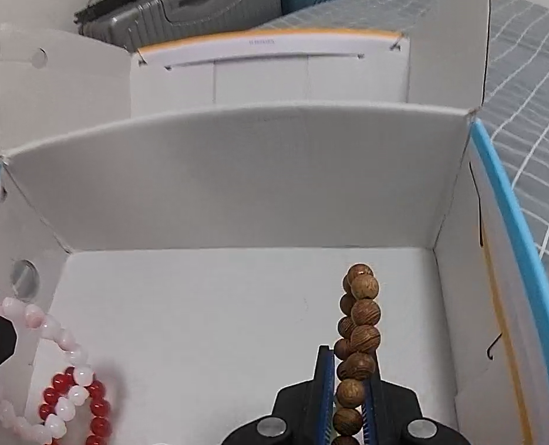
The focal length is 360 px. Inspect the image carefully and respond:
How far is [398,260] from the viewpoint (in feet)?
0.84

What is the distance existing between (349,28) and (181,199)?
622mm

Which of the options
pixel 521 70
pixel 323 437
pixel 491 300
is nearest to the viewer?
pixel 323 437

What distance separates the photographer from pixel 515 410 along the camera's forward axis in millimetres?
106

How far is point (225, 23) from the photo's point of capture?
0.74 m

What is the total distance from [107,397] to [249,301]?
12.9 centimetres

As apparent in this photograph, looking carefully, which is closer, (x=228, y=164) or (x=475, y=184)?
(x=475, y=184)

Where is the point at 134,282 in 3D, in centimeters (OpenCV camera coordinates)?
(-11.6, 4.5, 27.9)

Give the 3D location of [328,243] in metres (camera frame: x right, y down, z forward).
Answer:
(0.040, 0.016, 0.268)

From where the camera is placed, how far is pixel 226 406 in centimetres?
20.4

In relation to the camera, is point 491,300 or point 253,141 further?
point 253,141

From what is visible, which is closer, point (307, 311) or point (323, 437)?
point (323, 437)

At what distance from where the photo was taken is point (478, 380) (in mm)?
151

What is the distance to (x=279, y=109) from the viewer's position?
192 millimetres

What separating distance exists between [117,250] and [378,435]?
11.40 inches

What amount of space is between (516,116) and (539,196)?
0.18 meters

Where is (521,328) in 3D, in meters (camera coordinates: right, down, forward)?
(0.093, 0.039, 0.109)

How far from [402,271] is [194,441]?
18.6 cm

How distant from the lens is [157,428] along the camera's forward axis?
0.20 m

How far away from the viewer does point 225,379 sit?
21.7cm

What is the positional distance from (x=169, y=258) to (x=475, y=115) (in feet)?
0.80

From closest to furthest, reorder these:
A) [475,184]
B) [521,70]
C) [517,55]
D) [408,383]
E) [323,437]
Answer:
1. [323,437]
2. [475,184]
3. [408,383]
4. [521,70]
5. [517,55]

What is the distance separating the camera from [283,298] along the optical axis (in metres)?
0.25
